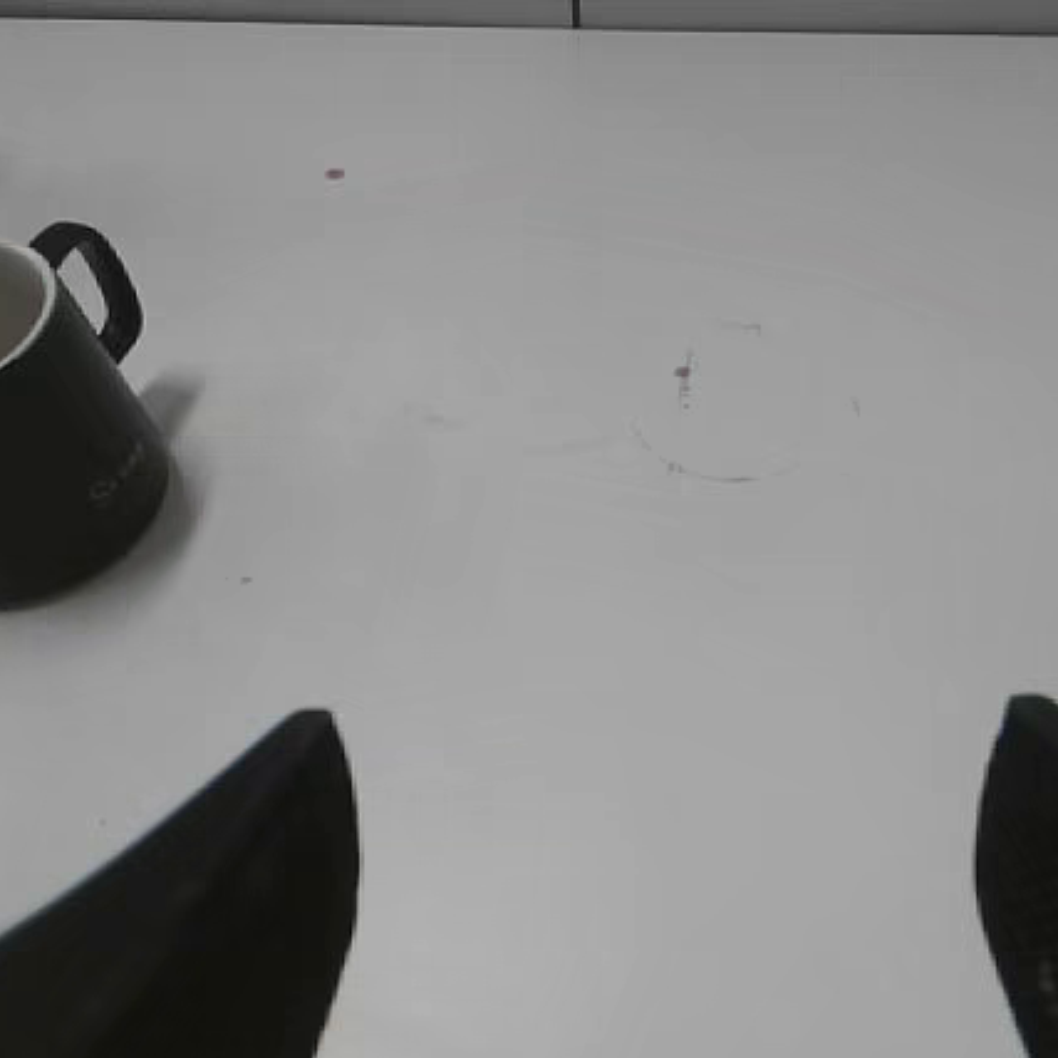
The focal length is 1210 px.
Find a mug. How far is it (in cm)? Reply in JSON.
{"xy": [28, 459], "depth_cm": 36.1}
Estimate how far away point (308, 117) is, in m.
0.581
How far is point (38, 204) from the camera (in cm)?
54.3
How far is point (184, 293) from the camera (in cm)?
50.4
